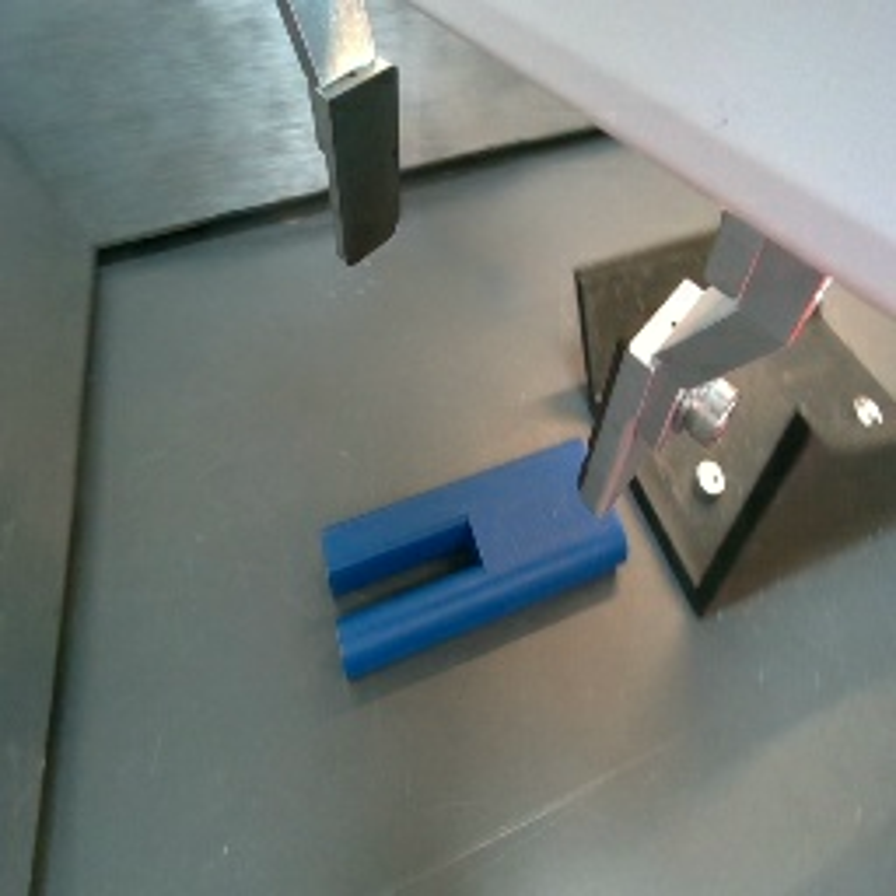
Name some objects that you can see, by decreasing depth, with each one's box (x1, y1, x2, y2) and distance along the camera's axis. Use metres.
1. blue plastic block: [322, 441, 626, 679]; 0.188 m
2. black metal bracket: [578, 238, 896, 616]; 0.135 m

